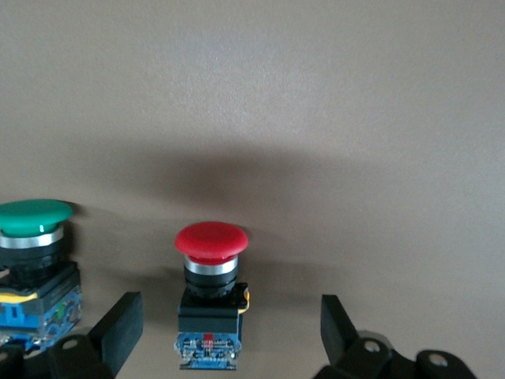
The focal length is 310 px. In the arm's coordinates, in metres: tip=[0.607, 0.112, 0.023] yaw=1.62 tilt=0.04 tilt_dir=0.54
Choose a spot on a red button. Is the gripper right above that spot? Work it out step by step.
Red button: at (209, 296)
Where the gripper would land: (234, 297)
Offset right in the picture ≈ -0.014 m
Offset up in the picture ≈ 0.004 m
Picture right, in the arm's axes = (cos(yaw), sin(yaw)) = (cos(1.62), sin(1.62)) = (-0.049, 0.999)
Picture up, in the arm's axes = (-sin(yaw), cos(yaw)) = (-0.999, -0.049)
Move = offset right · picture right + offset up · picture up = -0.014 · (-0.049, 0.999) + 0.004 · (-0.999, -0.049) = (-0.003, -0.014) m
Goal = tip + move = (0.607, 0.112) + (-0.003, -0.014) = (0.604, 0.098) m
Length of the move = √((-0.003)² + (-0.014)²) = 0.014 m
Lined up (within 0.02 m)? 0.014 < 0.02, so yes
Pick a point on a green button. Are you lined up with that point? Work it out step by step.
Green button: at (31, 264)
Where the gripper would land: (234, 297)
Offset right in the picture ≈ -0.104 m
Offset up in the picture ≈ 0.024 m
Picture right, in the arm's axes = (cos(yaw), sin(yaw)) = (cos(1.62), sin(1.62)) = (-0.049, 0.999)
Picture up, in the arm's axes = (-sin(yaw), cos(yaw)) = (-0.999, -0.049)
Move = offset right · picture right + offset up · picture up = -0.104 · (-0.049, 0.999) + 0.024 · (-0.999, -0.049) = (-0.019, -0.105) m
Goal = tip + move = (0.607, 0.112) + (-0.019, -0.105) = (0.588, 0.007) m
Length of the move = √((-0.019)² + (-0.105)²) = 0.107 m
Lined up (within 0.02 m)? 0.107 ≥ 0.02, so no
